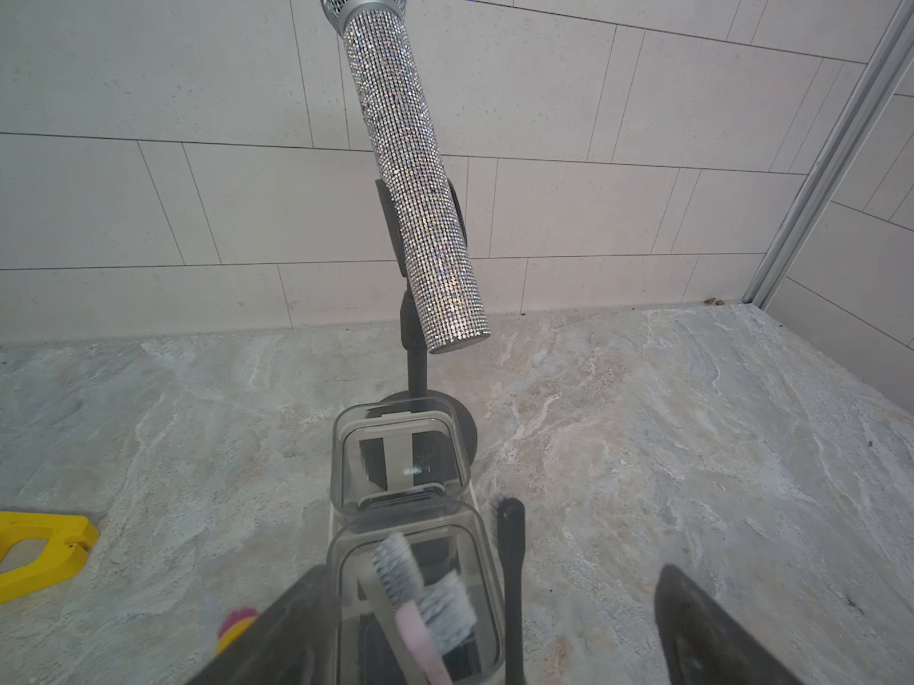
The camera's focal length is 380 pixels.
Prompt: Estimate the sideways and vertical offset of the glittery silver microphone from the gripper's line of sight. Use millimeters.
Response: 59 mm left, then 101 mm up

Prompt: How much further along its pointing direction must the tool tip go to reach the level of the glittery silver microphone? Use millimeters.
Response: about 179 mm

